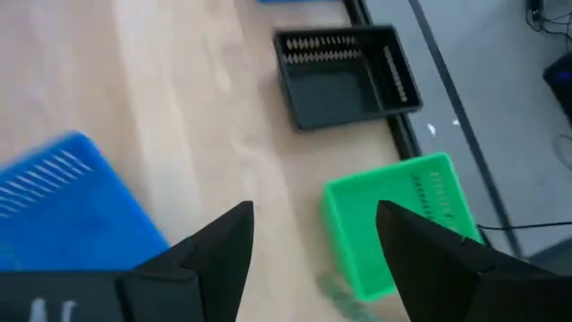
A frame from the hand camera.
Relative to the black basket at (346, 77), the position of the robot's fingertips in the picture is lower.
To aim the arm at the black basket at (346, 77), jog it 64 mm to the right and 28 mm up.
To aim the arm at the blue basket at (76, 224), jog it 205 mm to the left and 90 mm down.
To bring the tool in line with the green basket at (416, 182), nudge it right.
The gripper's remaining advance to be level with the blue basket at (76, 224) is 129 mm.
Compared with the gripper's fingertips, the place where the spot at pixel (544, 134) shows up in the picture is higher.
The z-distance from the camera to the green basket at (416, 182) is 343 mm.
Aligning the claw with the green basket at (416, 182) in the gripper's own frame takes 141 mm to the right and 87 mm down.
